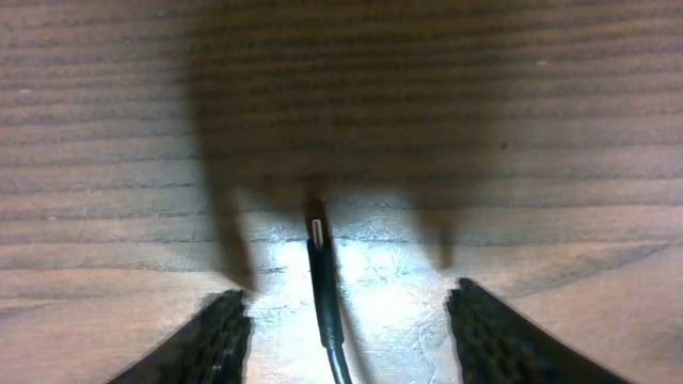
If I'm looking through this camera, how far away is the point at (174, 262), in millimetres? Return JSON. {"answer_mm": 102}
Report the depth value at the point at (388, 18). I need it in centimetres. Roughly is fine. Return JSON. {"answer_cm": 8}
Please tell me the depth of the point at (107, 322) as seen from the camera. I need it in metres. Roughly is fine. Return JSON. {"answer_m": 0.11}
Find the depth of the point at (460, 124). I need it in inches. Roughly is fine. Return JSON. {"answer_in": 3}
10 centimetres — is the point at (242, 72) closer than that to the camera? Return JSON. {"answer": true}
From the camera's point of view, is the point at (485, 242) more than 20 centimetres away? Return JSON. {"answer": false}
